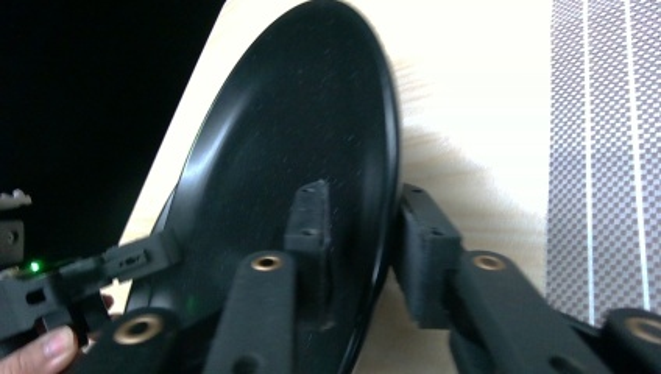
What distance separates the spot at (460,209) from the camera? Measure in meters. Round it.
Estimated at 0.15 m.

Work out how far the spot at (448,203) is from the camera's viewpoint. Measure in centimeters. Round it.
Around 15 cm.

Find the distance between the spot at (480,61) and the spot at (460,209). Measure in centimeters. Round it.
About 8 cm apart.

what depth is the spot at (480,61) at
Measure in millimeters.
170 mm from the camera.

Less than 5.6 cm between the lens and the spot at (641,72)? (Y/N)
N

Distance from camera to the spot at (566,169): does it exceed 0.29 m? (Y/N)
N

